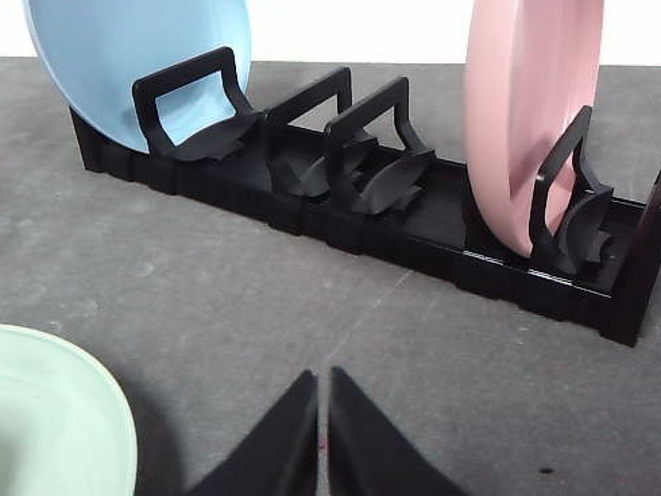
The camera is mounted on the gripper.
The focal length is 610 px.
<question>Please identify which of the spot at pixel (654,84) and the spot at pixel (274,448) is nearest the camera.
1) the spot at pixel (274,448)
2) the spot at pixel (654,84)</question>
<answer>1</answer>
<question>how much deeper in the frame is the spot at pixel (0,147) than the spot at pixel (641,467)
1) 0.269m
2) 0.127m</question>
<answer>1</answer>
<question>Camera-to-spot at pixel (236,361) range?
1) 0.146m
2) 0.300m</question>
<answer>2</answer>
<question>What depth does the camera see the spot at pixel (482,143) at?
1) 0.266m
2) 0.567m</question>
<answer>1</answer>
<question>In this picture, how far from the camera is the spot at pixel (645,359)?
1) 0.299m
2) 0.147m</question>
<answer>1</answer>
